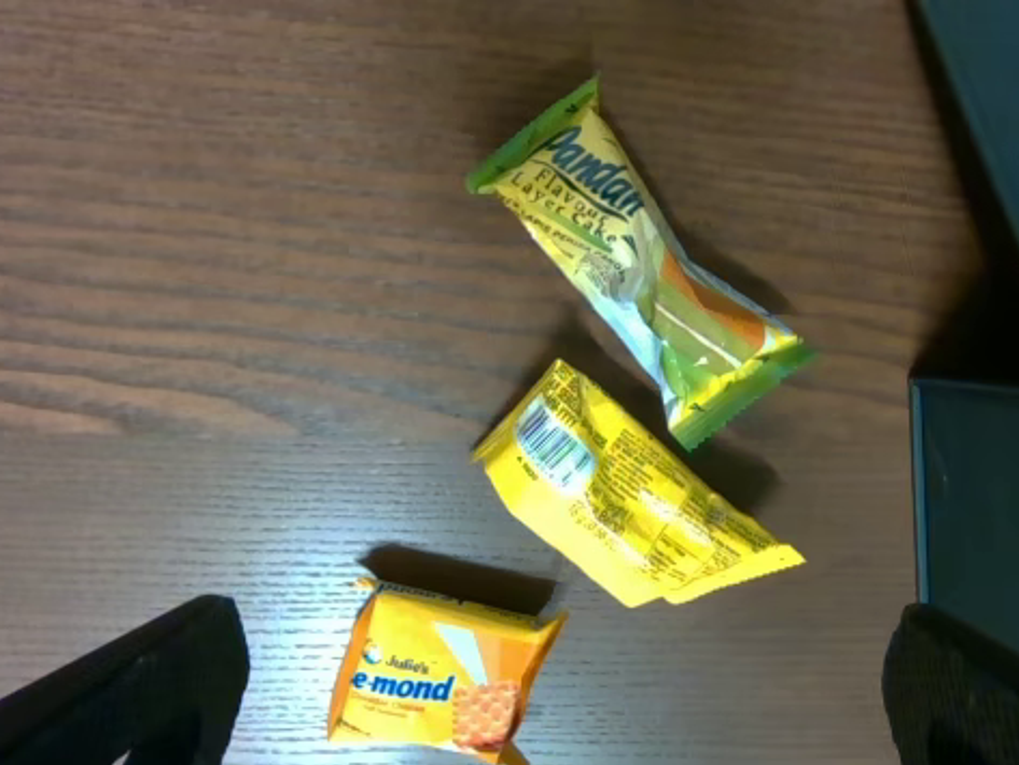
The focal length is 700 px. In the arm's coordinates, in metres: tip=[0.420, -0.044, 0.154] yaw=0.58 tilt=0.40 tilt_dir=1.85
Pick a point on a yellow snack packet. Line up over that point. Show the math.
Yellow snack packet: at (595, 485)
Going straight down, the gripper lands at: (506, 460)
Error right in the image ≈ 0.028 m
Error up in the image ≈ -0.008 m
Image right, in the arm's axes = (cos(yaw), sin(yaw)) = (cos(0.58), sin(0.58)) = (0.836, 0.548)
Image up, in the arm's axes = (-sin(yaw), cos(yaw)) = (-0.548, 0.836)
Move = error right × image right + error up × image up = 0.028 × (0.836, 0.548) + (-0.008) × (-0.548, 0.836) = (0.028, 0.009) m
New position = tip + move = (0.420, -0.044) + (0.028, 0.009) = (0.448, -0.035) m
Length of the move = √(0.028² + 0.009²) = 0.029 m
Already lined up (within 0.02 m)? 0.029 ≥ 0.02, so no
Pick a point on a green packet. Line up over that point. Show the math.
Green packet: at (716, 352)
Going straight down, the gripper lands at: (506, 460)
Error right in the image ≈ 0.067 m
Error up in the image ≈ 0.036 m
Image right, in the arm's axes = (cos(yaw), sin(yaw)) = (cos(0.58), sin(0.58)) = (0.836, 0.548)
Image up, in the arm's axes = (-sin(yaw), cos(yaw)) = (-0.548, 0.836)
Move = error right × image right + error up × image up = 0.067 × (0.836, 0.548) + 0.036 × (-0.548, 0.836) = (0.036, 0.067) m
New position = tip + move = (0.420, -0.044) + (0.036, 0.067) = (0.456, 0.023) m
Length of the move = √(0.036² + 0.067²) = 0.076 m
Already lined up (within 0.02 m)? 0.076 ≥ 0.02, so no
